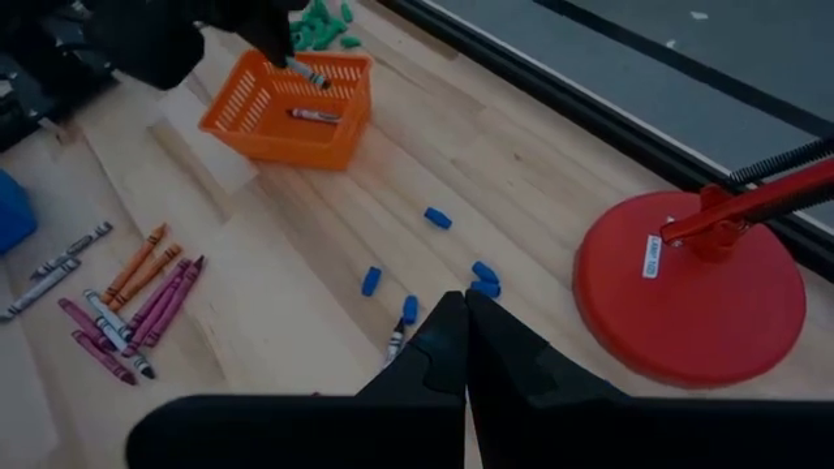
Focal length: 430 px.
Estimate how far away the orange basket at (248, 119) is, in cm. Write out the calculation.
Real span ≈ 15.5 cm
Opposite edges: (218, 95), (369, 116)
Apparent span = √((369 - 218)² + (116 - 95)²) = 152 px
Distance = focal length · real span / apparent span = 430 · 15.5 / 152 = 43.8 cm
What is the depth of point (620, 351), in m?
0.296
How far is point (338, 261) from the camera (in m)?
0.384
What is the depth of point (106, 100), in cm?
55.2
